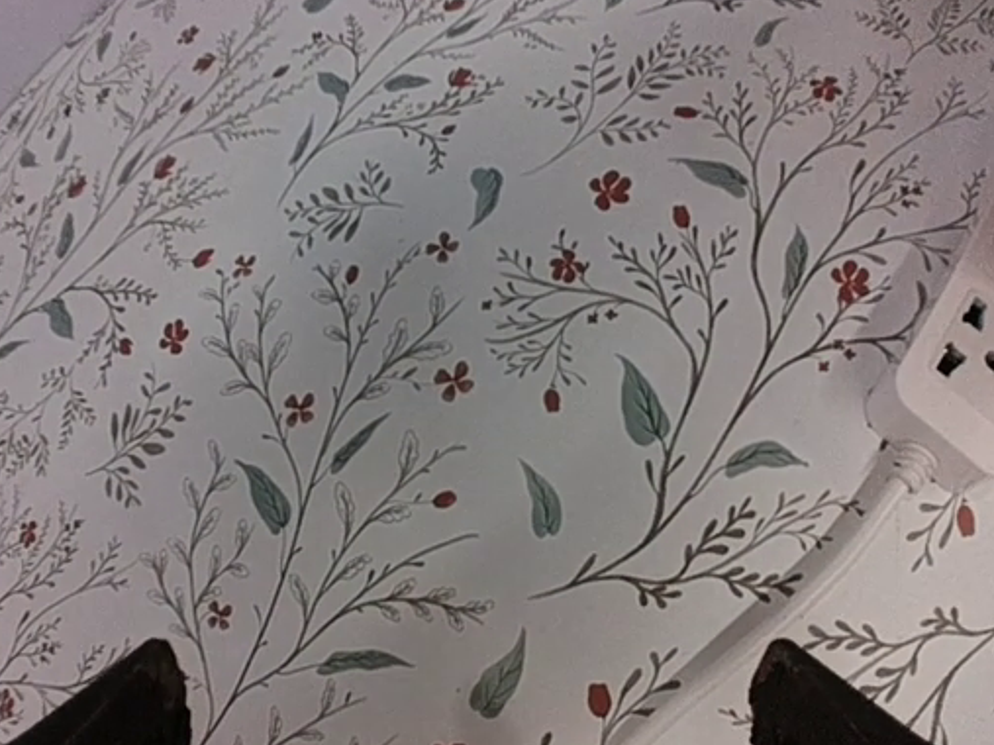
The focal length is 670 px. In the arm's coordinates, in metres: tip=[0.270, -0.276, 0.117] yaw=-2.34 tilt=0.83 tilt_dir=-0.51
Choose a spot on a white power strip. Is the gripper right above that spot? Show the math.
White power strip: at (971, 385)
Going straight down, the gripper lands at: (565, 638)
Offset right in the picture ≈ 0.130 m
Offset up in the picture ≈ 0.062 m
Picture right, in the arm's axes = (cos(yaw), sin(yaw)) = (cos(-2.34), sin(-2.34)) = (-0.696, -0.718)
Picture up, in the arm's axes = (-sin(yaw), cos(yaw)) = (0.718, -0.696)
Move = offset right · picture right + offset up · picture up = 0.130 · (-0.696, -0.718) + 0.062 · (0.718, -0.696) = (-0.046, -0.136) m
Goal = tip + move = (0.270, -0.276) + (-0.046, -0.136) = (0.224, -0.412) m
Length of the move = √((-0.046)² + (-0.136)²) = 0.144 m
Lined up (within 0.02 m)? 0.144 ≥ 0.02, so no
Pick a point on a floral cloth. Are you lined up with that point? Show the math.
Floral cloth: at (397, 330)
Going straight down, the gripper lands at: (565, 638)
Offset right in the picture ≈ -0.060 m
Offset up in the picture ≈ 0.111 m
Picture right, in the arm's axes = (cos(yaw), sin(yaw)) = (cos(-2.34), sin(-2.34)) = (-0.696, -0.718)
Picture up, in the arm's axes = (-sin(yaw), cos(yaw)) = (0.718, -0.696)
Move = offset right · picture right + offset up · picture up = -0.060 · (-0.696, -0.718) + 0.111 · (0.718, -0.696) = (0.121, -0.034) m
Goal = tip + move = (0.270, -0.276) + (0.121, -0.034) = (0.391, -0.310) m
Length of the move = √(0.121² + (-0.034)²) = 0.126 m
Lined up (within 0.02 m)? 0.126 ≥ 0.02, so no
